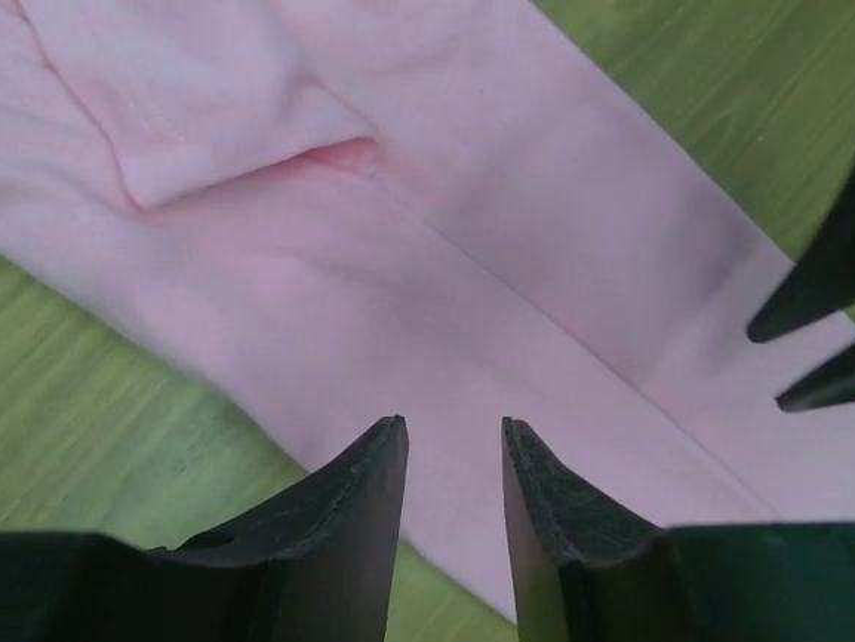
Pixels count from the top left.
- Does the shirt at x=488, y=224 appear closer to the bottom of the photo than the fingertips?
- no
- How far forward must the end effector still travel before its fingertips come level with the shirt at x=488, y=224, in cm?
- 11.6 centimetres
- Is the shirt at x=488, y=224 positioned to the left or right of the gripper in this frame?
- right
